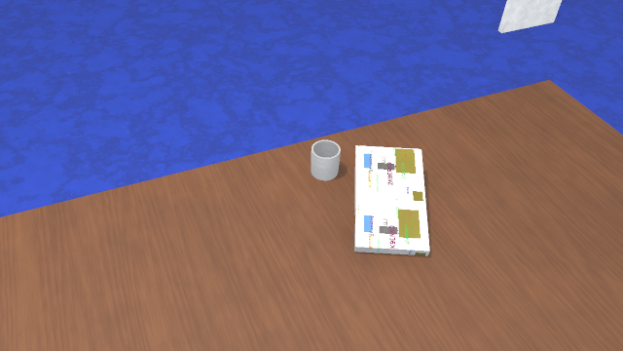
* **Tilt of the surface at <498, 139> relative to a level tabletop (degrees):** 0 degrees
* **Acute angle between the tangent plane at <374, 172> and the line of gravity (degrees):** 78 degrees
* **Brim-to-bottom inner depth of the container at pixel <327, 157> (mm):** 29 millimetres
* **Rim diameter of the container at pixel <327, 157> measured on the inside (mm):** 32 millimetres
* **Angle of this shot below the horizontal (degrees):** 43 degrees
